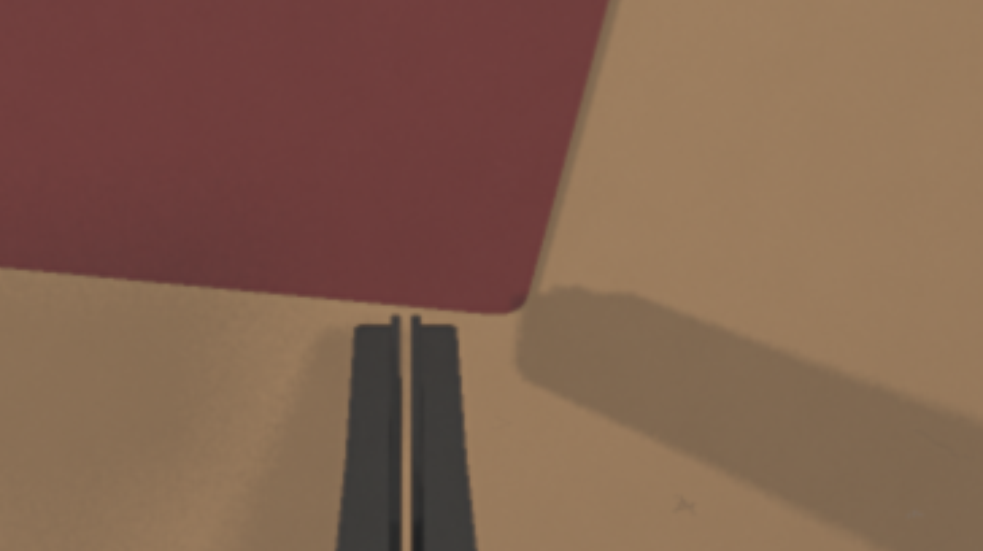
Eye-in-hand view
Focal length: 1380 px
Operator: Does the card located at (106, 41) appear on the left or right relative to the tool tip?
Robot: Left.
